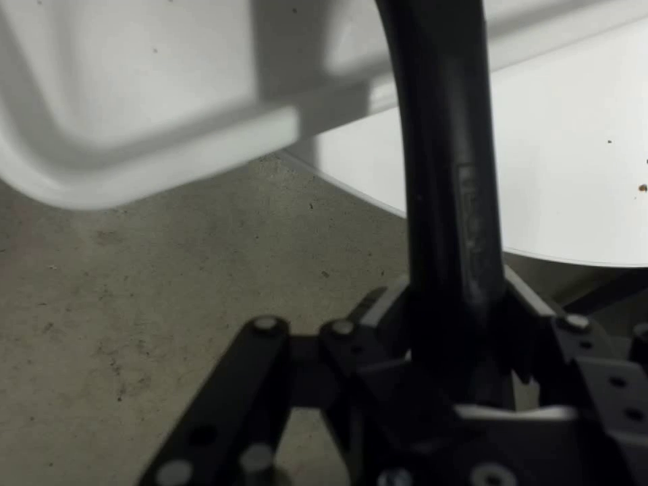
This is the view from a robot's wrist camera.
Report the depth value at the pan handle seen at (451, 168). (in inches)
Roughly 5.1 inches.
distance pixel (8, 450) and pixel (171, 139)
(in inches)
Straight line: 39.1 inches.
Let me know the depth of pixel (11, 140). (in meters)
Its depth is about 0.152 meters.
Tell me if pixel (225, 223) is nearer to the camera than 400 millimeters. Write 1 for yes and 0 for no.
0
